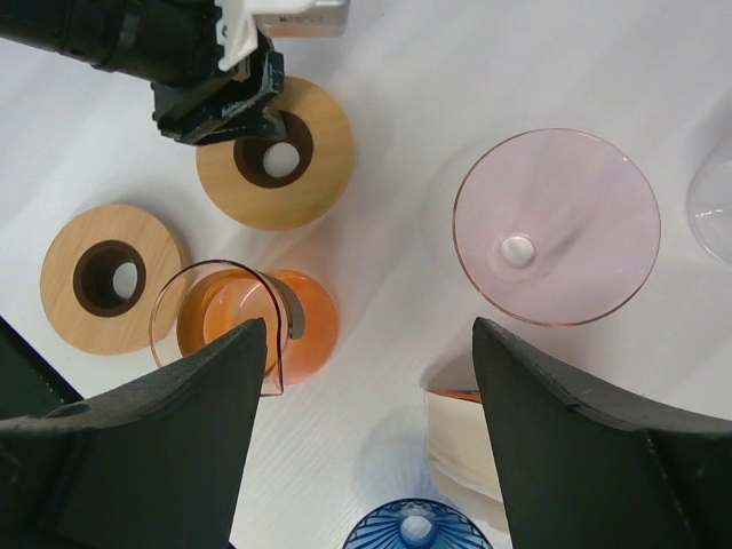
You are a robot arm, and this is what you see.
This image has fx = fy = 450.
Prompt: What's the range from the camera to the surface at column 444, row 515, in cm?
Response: ~27.7cm.

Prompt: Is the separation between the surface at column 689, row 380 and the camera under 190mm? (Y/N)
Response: N.

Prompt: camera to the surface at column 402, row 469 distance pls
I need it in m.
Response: ~0.337m.

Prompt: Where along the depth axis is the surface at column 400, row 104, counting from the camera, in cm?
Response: ~37.0cm.

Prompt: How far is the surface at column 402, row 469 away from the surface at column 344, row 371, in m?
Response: ~0.085m.

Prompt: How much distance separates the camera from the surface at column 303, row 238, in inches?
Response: ~14.4in.

